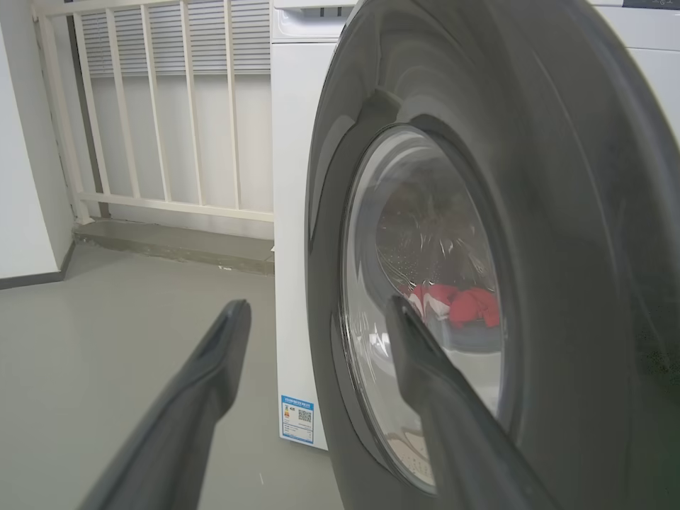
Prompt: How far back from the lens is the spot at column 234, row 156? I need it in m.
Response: 1.45

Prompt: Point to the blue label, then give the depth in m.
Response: column 297, row 418, 0.66 m

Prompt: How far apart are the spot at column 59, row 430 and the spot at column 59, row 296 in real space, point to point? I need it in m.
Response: 0.78

